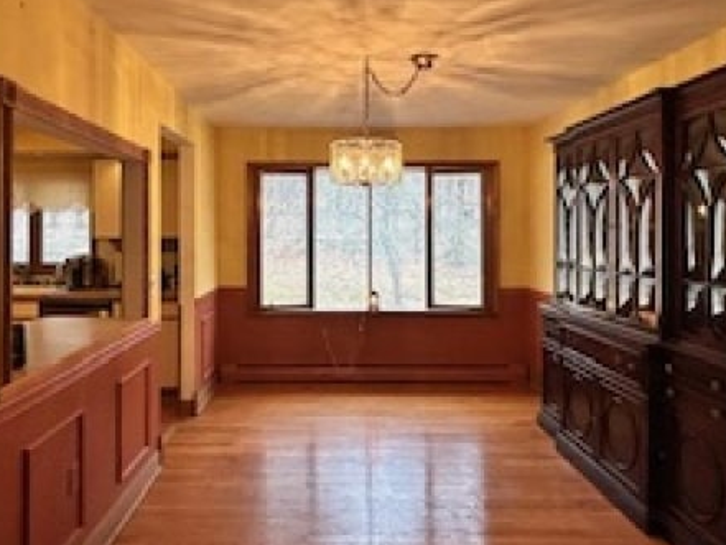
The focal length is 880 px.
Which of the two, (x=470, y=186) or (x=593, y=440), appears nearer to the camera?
(x=593, y=440)

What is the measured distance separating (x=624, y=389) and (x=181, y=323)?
361 cm

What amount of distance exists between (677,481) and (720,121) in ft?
5.46

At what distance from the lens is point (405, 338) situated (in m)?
8.48

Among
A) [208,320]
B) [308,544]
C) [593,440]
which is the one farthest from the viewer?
[208,320]

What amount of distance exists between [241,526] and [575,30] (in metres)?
2.95

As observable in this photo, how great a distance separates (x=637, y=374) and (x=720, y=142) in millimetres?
1255

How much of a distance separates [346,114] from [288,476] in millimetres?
3210

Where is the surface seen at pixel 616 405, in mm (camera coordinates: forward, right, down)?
(4851, 1367, 717)

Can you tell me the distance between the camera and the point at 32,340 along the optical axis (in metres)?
3.99

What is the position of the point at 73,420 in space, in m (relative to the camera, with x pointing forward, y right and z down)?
(3.61, -1.20, 0.61)

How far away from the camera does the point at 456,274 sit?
28.2 feet

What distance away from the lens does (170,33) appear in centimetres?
422

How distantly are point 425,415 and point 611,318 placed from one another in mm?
2373

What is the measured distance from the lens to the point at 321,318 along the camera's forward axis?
8442 millimetres

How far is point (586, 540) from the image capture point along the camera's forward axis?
167 inches

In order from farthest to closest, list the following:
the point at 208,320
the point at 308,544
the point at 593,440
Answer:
the point at 208,320 > the point at 593,440 > the point at 308,544

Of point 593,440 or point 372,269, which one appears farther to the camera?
point 372,269

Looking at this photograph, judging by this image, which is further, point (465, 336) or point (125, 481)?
point (465, 336)

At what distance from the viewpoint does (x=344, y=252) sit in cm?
852

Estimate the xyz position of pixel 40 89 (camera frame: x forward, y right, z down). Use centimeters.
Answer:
(314, -119, -67)

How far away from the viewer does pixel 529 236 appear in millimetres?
8434

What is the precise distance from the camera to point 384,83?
5748 mm
